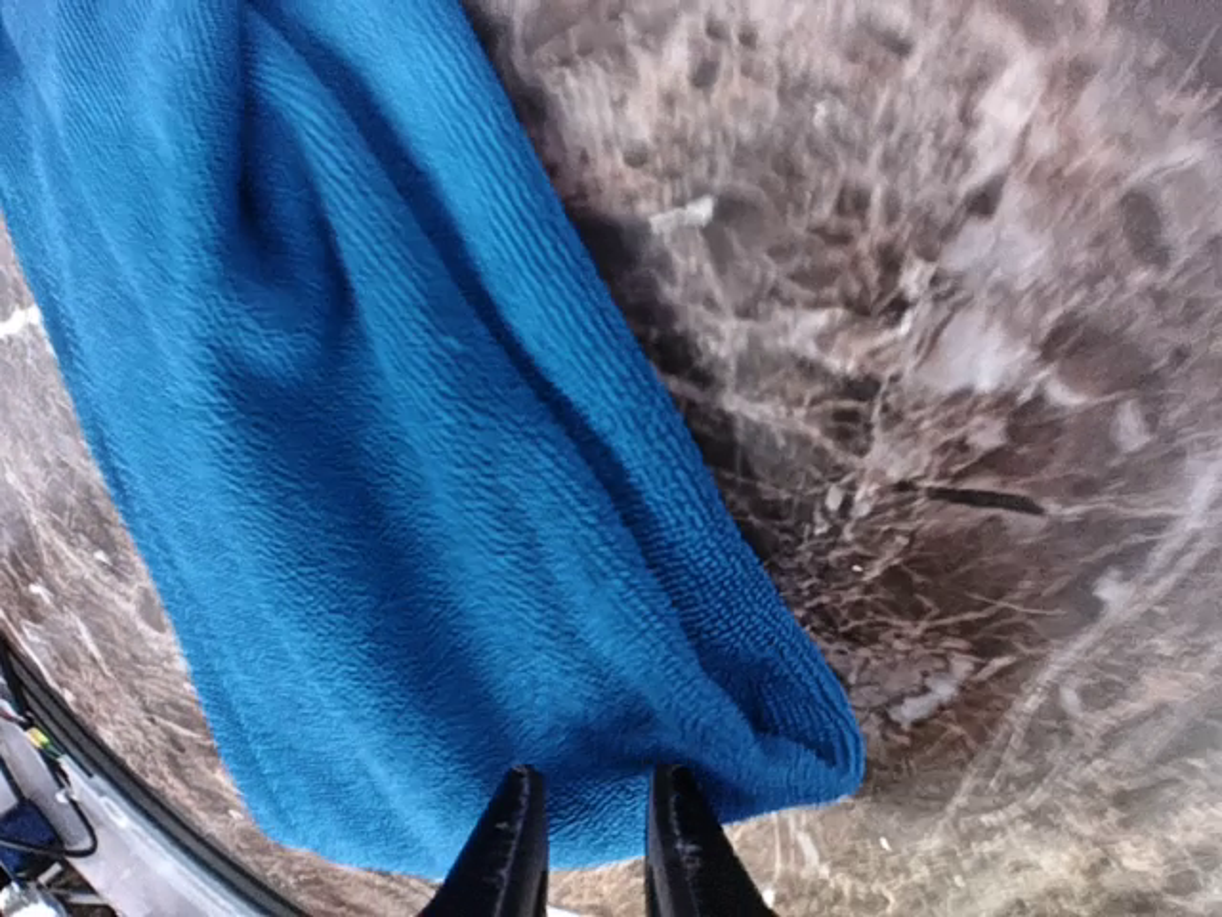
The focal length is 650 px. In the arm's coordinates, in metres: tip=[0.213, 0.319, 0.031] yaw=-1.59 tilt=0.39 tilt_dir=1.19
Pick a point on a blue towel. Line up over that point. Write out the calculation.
Blue towel: pixel (434, 533)
Going straight down, the gripper lands at: (600, 783)
Gap right in the picture ≈ -0.027 m
Gap up in the picture ≈ 0.038 m
Picture right, in the arm's axes = (cos(yaw), sin(yaw)) = (cos(-1.59), sin(-1.59)) = (-0.019, -1.000)
Picture up, in the arm's axes = (-sin(yaw), cos(yaw)) = (1.000, -0.019)
Move = gap right × picture right + gap up × picture up = -0.027 × (-0.019, -1.000) + 0.038 × (1.000, -0.019) = (0.039, 0.026) m
New position = tip + move = (0.213, 0.319) + (0.039, 0.026) = (0.252, 0.345) m
Length of the move = √(0.039² + 0.026²) = 0.047 m
Lined up already (within 0.02 m)? 0.047 ≥ 0.02, so no
